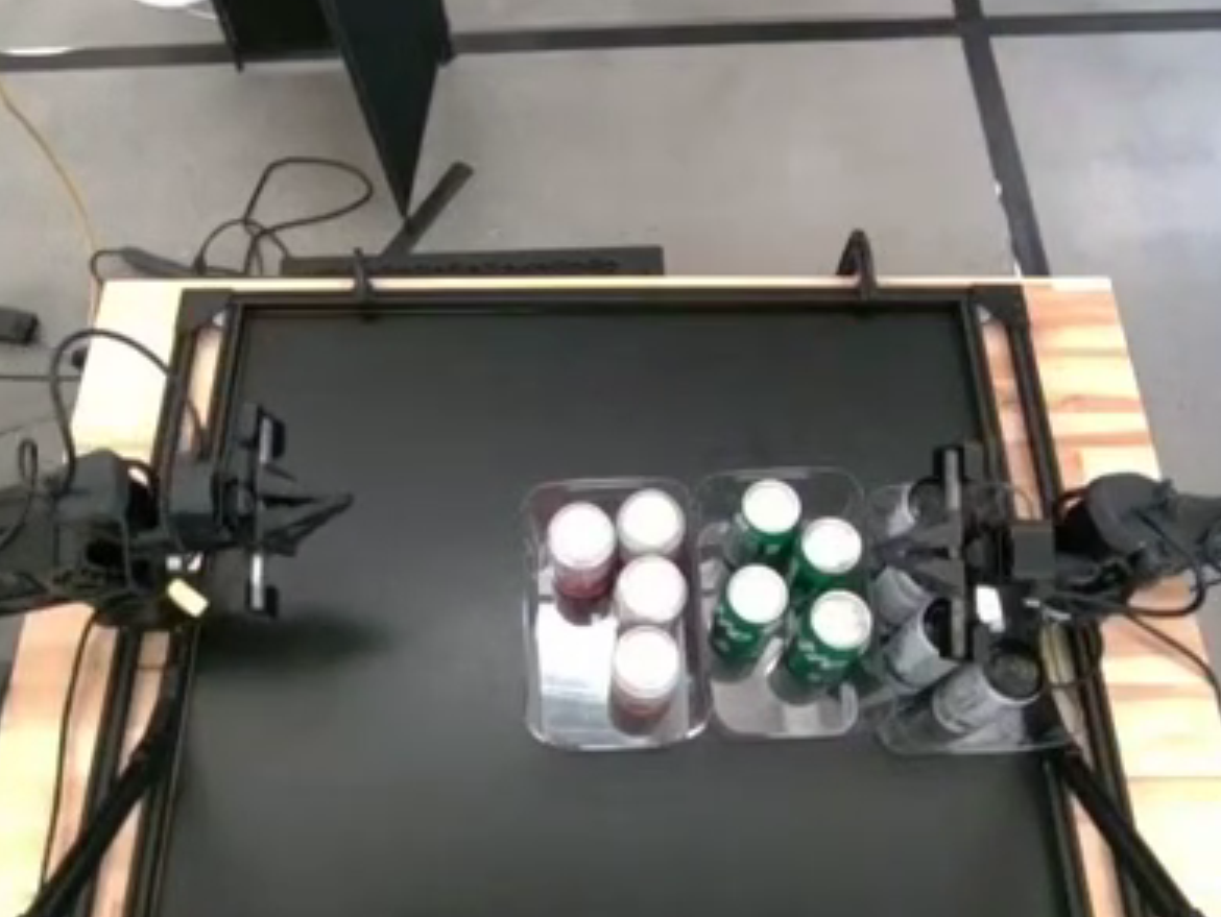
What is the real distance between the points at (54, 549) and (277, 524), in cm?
20.5
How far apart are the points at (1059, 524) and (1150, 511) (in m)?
0.083
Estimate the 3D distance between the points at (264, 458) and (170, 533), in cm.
9.9
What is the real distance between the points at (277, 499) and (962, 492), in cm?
57.9
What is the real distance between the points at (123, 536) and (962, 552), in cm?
69.4
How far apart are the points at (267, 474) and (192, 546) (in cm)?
9.0
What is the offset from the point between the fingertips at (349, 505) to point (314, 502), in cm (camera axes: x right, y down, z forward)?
-2.8, -0.3, -0.3
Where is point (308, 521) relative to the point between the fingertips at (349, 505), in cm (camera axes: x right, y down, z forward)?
-3.2, 1.3, -0.8
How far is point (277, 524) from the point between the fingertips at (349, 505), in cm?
6.0
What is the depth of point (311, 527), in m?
0.854
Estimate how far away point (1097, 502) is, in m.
0.780
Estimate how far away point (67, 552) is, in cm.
85.7
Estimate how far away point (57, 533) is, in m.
0.866
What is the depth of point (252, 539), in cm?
82.8
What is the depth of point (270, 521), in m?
0.829
